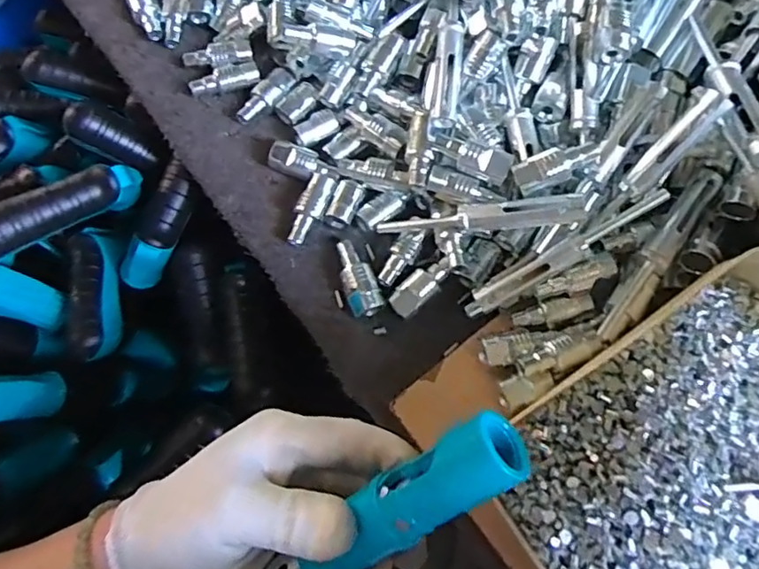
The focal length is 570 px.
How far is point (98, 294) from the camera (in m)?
0.452
